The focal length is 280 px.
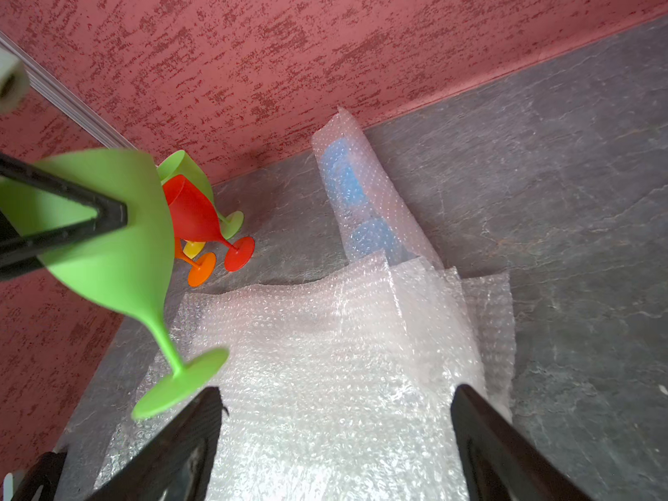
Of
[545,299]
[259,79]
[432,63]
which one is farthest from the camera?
[259,79]

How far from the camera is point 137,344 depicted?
555 millimetres

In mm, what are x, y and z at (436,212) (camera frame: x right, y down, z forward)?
(140, -49, 385)

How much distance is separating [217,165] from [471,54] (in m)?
0.624

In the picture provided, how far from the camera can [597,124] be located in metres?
0.338

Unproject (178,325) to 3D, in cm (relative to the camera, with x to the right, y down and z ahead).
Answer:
(-25.0, 11.1, 45.2)

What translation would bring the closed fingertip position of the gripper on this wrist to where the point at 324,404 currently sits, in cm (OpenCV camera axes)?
(-1.0, 10.3, 20.4)

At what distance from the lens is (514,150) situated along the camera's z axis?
376 millimetres

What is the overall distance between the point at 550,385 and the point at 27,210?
1.312ft

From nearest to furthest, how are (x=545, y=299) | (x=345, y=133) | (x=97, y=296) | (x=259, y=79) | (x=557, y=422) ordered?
(x=97, y=296), (x=557, y=422), (x=545, y=299), (x=345, y=133), (x=259, y=79)

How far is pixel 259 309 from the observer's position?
1.287 ft

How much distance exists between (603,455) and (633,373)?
63mm

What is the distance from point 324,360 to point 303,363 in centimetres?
2.8

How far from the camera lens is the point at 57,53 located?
0.566 metres

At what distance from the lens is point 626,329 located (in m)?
0.235

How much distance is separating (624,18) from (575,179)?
292 mm

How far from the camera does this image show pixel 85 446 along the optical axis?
1.554 feet

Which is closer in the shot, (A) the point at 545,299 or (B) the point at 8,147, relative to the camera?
(A) the point at 545,299

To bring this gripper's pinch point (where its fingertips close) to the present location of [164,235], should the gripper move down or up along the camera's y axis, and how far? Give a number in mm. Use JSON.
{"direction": "up", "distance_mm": 60}

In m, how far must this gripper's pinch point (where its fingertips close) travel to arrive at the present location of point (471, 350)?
0.182

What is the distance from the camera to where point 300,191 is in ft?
1.839

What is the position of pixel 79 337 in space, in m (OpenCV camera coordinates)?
(-0.571, 0.182, 0.628)

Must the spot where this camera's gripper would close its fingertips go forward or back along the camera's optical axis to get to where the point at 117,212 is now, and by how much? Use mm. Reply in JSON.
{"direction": "forward", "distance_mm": 85}

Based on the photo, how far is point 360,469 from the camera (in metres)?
0.252

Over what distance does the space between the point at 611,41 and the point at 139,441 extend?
2.644 ft

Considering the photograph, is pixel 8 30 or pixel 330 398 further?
pixel 8 30

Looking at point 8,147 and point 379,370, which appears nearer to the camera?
point 379,370
